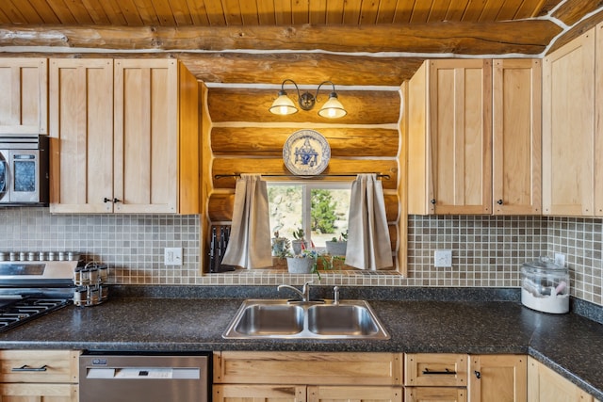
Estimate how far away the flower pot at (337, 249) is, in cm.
216.4
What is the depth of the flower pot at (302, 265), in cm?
202.1
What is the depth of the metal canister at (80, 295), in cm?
184.7
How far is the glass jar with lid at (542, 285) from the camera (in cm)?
179.7
